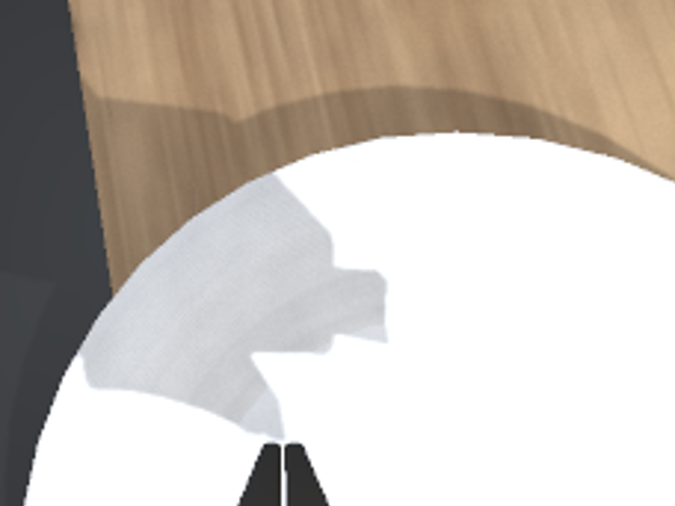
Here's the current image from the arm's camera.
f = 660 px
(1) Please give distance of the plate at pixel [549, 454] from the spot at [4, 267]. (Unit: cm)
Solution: 15.1 cm
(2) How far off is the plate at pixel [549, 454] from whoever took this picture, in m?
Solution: 0.150 m
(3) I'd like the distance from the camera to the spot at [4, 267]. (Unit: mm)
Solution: 184 mm
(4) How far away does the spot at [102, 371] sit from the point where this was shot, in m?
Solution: 0.156 m
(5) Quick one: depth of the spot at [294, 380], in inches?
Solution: 6.3 in
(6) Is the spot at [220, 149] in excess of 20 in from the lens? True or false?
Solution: false
